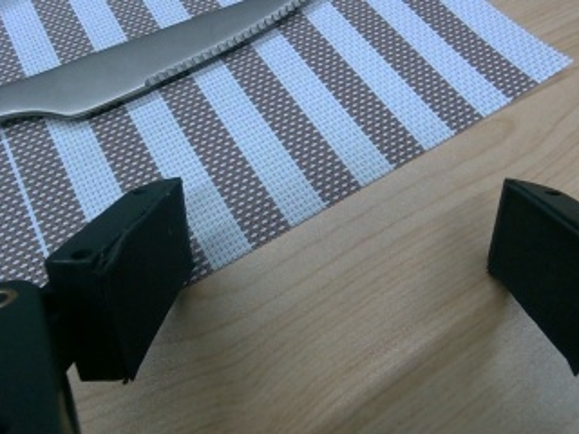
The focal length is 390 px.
(1) What's the camera's distance to the surface at (58, 89)?
A. 12.4 centimetres B. 7.0 centimetres C. 3.9 centimetres
Solution: A
(2) Let me know the depth of the placemat at (315, 116).
A. 12.0 centimetres B. 19.9 centimetres C. 7.2 centimetres D. 32.9 centimetres
Solution: A
(3) Depth of the surface at (295, 391) from the viewer?
A. 8.9 centimetres B. 5.9 centimetres C. 13.5 centimetres D. 20.5 centimetres
Solution: A
(4) Please tell me the depth of the surface at (158, 116) as seen from the camera.
A. 12.3 centimetres B. 19.2 centimetres C. 7.9 centimetres
Solution: A
(5) Give me the direct distance from the placemat at (315, 116) to the surface at (58, 89).
A. 7.8 centimetres B. 14.7 centimetres
Solution: A
(6) please estimate depth for the surface at (189, 270)
A. 2.2 centimetres B. 1.0 centimetres C. 4.7 centimetres D. 10.1 centimetres
Solution: D
